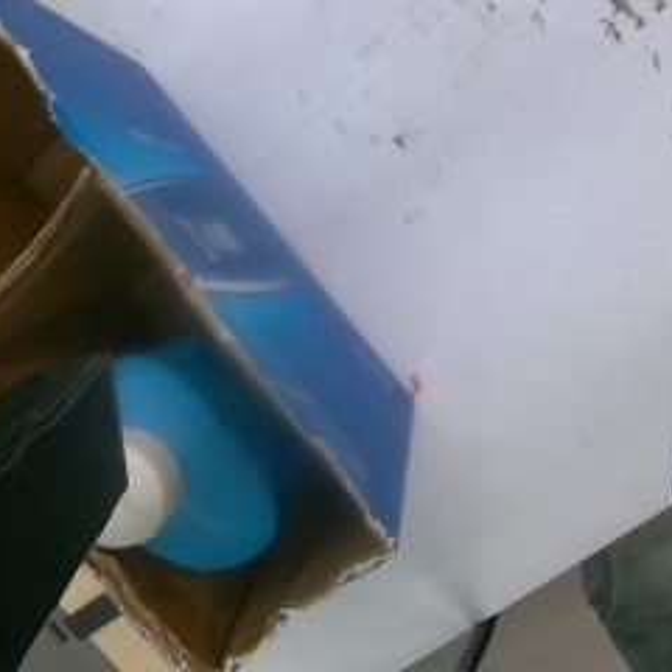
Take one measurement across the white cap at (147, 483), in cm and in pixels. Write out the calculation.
Actual size ≈ 3.0 cm
Edge pixels: (133, 544), (157, 441)
Size in pixels = √((157 − 133)² + (544 − 441)²) = 106 px
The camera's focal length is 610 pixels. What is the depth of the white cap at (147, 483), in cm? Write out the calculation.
Depth = focal length × actual size ÷ size in pixels = 610 × 3.0 ÷ 106 = 17.3 cm
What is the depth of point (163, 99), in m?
0.321
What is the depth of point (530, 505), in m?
0.356
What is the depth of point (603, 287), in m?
0.326
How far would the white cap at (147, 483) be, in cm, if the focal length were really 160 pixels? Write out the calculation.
Depth = focal length × actual size ÷ size in pixels = 160 × 3.0 ÷ 106 = 4.5 cm
